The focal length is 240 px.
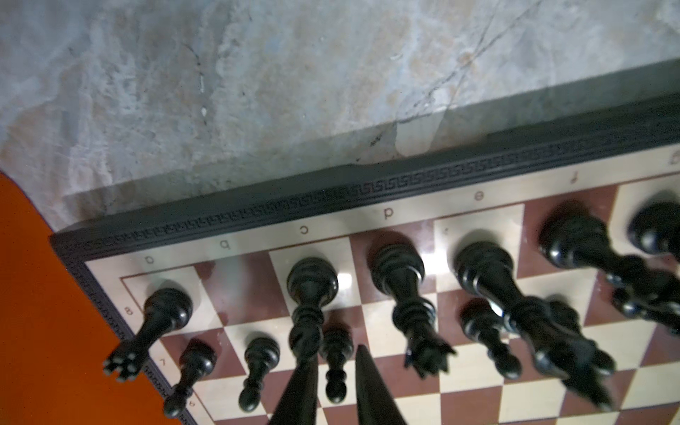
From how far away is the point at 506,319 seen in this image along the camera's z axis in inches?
2.73

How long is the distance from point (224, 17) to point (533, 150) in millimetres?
107

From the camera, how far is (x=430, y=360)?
0.186 ft

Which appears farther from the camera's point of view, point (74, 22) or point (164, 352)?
point (164, 352)

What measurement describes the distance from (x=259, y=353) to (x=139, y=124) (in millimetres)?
97

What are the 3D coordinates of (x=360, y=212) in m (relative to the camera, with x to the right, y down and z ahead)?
(0.009, -0.002, 0.085)

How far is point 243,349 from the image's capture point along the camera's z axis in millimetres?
112

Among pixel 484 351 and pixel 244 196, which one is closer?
pixel 244 196

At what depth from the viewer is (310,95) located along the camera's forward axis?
0.279 feet

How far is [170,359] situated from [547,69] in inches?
7.52

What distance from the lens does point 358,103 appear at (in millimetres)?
86

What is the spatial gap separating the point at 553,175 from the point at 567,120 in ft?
0.062

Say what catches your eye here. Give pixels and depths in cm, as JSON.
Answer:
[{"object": "black pawn", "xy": [335, 353], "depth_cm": 10.0}]

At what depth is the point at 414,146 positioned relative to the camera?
0.300 ft

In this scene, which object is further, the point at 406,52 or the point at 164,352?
the point at 164,352

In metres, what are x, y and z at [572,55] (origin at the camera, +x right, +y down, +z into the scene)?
(0.079, -0.051, 0.080)

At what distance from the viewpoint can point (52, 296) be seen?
10.1 cm

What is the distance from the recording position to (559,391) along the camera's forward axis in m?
0.122
